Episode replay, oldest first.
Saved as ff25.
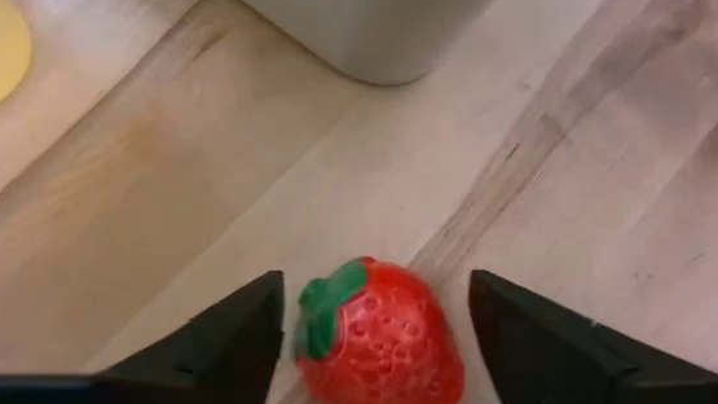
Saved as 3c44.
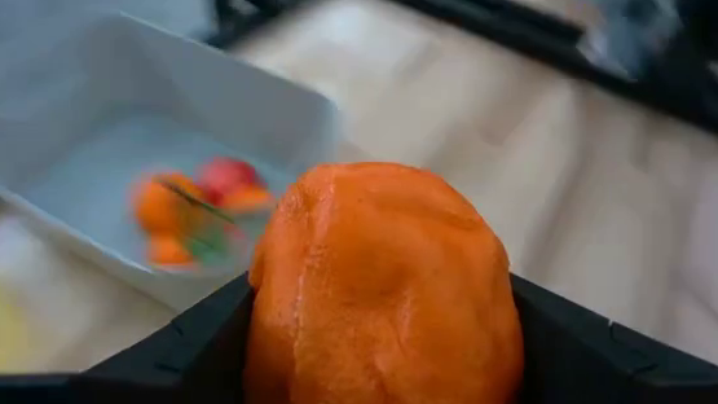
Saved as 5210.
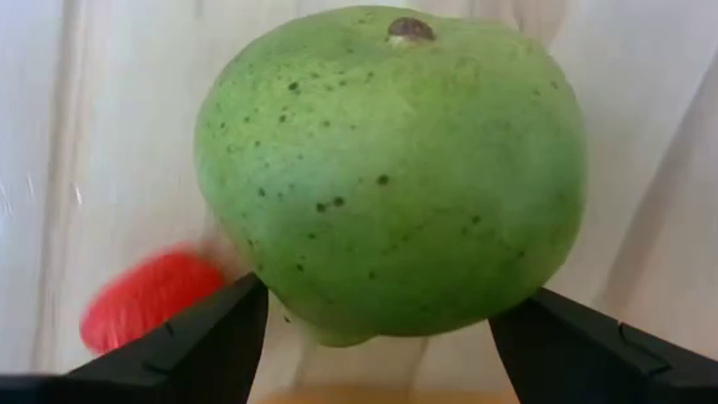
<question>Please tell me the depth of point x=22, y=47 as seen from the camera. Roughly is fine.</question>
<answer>Approximately 13 cm.</answer>
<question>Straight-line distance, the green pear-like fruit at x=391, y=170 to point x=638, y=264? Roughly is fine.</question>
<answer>Approximately 11 cm.</answer>
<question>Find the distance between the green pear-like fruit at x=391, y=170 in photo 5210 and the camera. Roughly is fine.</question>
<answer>Approximately 6 cm.</answer>
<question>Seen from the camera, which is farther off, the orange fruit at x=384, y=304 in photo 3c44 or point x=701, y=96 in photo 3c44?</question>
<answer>Point x=701, y=96 in photo 3c44.</answer>
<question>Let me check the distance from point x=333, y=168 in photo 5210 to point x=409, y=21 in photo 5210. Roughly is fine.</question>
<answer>Approximately 3 cm.</answer>
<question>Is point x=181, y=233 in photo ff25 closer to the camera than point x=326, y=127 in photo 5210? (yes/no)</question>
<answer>No.</answer>
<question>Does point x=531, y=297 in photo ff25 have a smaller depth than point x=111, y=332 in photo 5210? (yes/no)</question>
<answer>Yes.</answer>
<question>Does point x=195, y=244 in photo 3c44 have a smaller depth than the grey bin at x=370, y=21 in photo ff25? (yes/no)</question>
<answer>No.</answer>
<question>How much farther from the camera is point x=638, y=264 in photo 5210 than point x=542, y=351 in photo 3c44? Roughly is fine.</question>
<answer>5 cm.</answer>
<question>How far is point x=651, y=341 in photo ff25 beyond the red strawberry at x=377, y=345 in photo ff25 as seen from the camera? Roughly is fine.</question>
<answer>Approximately 4 cm.</answer>
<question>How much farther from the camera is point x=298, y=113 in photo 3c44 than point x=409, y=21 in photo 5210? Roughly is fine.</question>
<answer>19 cm.</answer>
